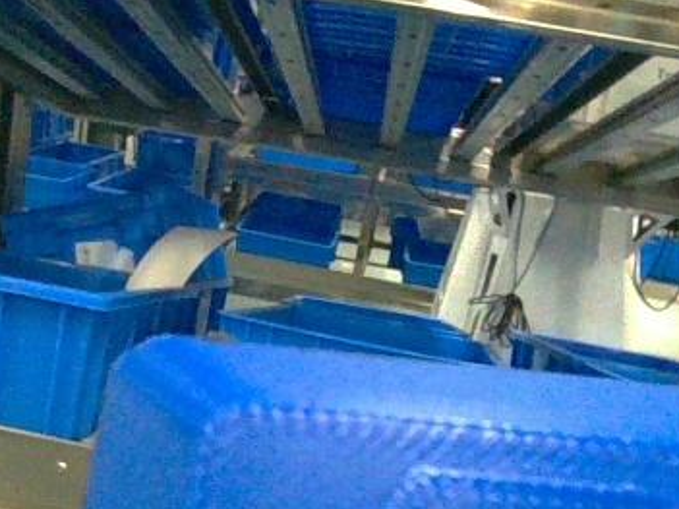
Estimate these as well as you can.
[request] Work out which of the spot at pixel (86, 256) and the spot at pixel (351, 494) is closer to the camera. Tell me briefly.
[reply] Going with the spot at pixel (351, 494).
